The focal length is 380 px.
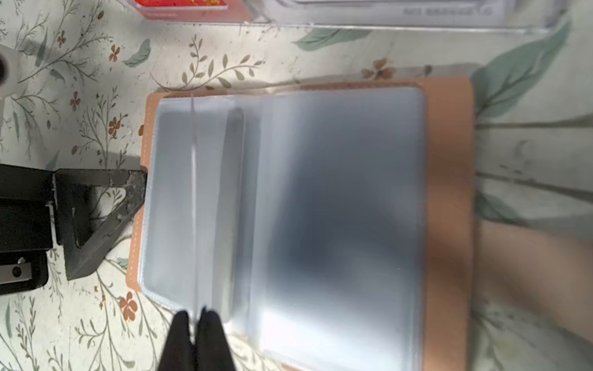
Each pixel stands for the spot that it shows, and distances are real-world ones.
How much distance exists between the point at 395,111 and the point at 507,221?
43 mm

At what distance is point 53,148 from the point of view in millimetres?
266

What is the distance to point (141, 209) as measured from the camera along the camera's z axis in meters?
0.206

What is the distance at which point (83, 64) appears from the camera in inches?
9.82

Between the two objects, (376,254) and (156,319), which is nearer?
(376,254)

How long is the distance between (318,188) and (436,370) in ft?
0.196

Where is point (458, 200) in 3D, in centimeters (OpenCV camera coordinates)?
(4.6, 0.3, 13.1)

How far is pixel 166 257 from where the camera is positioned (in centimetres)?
17.6

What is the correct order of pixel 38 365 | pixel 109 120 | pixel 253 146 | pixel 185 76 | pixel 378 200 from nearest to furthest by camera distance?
pixel 378 200 → pixel 253 146 → pixel 185 76 → pixel 109 120 → pixel 38 365

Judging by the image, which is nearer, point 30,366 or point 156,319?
point 156,319

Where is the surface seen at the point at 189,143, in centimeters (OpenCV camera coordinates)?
(-5.1, -1.8, 17.2)

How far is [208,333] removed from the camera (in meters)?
0.086

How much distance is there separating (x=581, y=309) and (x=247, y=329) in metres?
0.101

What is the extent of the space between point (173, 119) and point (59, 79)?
16.6 centimetres

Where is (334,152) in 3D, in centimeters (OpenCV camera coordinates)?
(1.3, -1.2, 14.6)

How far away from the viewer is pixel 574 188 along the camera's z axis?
12.9 cm

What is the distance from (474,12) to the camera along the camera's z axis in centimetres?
13.2

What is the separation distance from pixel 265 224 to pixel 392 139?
0.057 m

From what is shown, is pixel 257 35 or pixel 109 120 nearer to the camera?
pixel 257 35

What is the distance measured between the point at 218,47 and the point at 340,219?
0.344ft

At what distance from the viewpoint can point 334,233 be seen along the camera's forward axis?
146 mm

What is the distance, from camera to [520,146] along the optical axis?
0.133 metres

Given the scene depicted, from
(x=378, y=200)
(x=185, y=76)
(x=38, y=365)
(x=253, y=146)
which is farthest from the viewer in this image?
(x=38, y=365)
